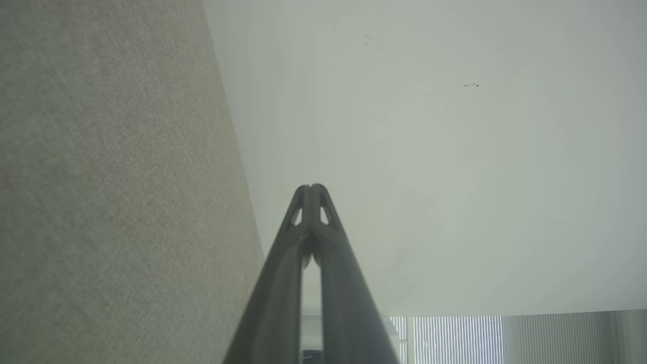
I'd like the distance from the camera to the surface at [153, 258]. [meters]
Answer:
I'd say 0.187 m.
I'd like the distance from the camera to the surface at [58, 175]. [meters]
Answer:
I'd say 0.120 m.
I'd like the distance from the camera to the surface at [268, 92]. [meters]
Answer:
I'd say 0.531 m.
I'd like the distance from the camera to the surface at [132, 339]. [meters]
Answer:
I'd say 0.168 m.
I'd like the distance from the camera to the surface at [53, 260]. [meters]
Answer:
I'd say 0.118 m.
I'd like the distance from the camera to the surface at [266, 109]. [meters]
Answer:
I'd say 0.548 m.
